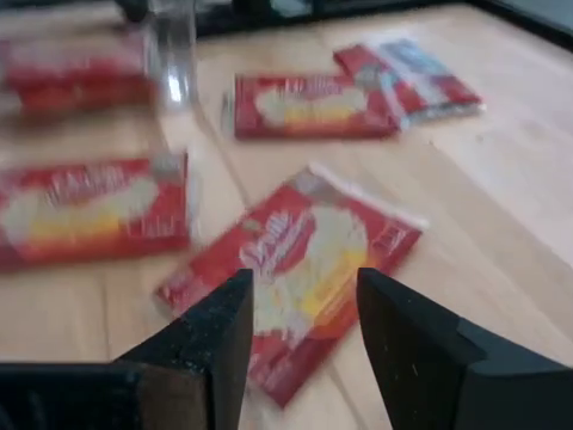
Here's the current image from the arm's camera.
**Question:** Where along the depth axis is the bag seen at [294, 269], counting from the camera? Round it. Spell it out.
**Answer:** twenty-five centimetres

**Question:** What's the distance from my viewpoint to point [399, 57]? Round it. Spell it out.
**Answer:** forty-six centimetres

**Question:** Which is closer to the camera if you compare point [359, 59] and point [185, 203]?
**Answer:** point [185, 203]

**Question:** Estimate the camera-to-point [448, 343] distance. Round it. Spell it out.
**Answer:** seven centimetres

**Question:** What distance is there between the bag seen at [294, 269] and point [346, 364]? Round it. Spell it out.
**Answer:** six centimetres

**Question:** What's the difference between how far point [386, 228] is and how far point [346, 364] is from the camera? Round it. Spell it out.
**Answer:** six centimetres

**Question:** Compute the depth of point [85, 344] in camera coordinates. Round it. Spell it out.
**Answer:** twenty-two centimetres

